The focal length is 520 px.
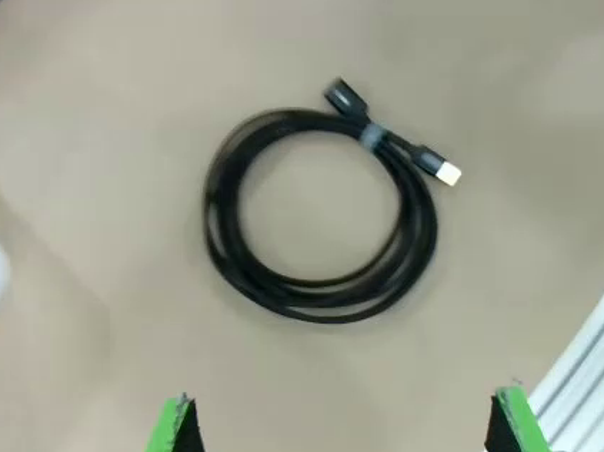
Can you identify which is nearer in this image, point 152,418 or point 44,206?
point 152,418

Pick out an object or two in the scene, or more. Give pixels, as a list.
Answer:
- tie (374, 139)

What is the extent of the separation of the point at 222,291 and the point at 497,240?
196mm

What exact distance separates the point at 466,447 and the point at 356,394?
86 mm

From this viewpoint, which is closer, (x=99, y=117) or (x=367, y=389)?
(x=367, y=389)

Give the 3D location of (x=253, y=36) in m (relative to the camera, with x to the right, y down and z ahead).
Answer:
(-0.040, -0.152, 0.395)

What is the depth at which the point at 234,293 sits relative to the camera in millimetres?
353

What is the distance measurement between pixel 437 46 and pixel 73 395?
38.4 centimetres

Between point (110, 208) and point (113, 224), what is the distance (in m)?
0.013

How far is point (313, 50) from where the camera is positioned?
1.271 ft

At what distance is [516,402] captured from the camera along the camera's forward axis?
12.0 centimetres

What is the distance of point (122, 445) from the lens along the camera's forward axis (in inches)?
13.26

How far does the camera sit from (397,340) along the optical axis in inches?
13.27

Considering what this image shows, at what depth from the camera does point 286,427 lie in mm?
331

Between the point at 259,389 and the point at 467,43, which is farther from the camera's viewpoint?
the point at 467,43

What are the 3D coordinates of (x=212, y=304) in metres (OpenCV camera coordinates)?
(-0.063, 0.053, 0.352)

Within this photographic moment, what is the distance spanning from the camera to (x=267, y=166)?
370 mm

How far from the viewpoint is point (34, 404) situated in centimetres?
34.8
